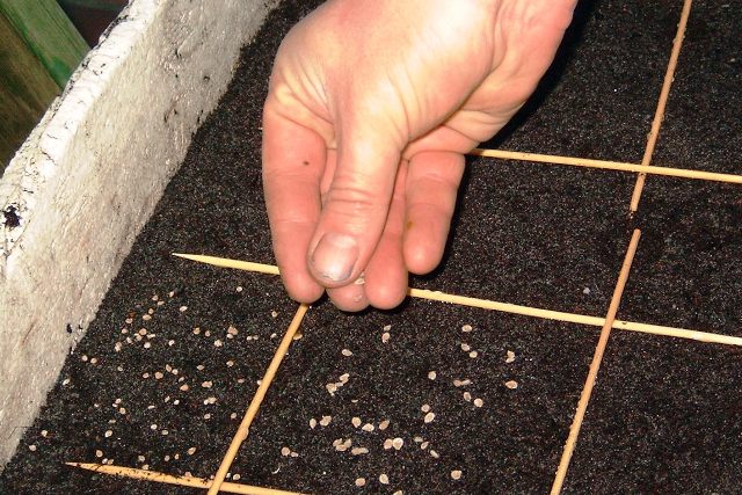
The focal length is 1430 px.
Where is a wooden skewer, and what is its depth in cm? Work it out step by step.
Position in the image: (231, 263)
Opposite edges: (173, 254), (277, 270)
Apparent size = sqrt((277 - 173)^2 + (270 - 254)^2) = 105 px
True size: about 4.2 cm
Depth = focal length * true size / apparent size = 1430 * 4.2 / 105 = 57.2 cm
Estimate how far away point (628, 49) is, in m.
0.636
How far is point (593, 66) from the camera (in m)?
0.629
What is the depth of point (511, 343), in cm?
53.6
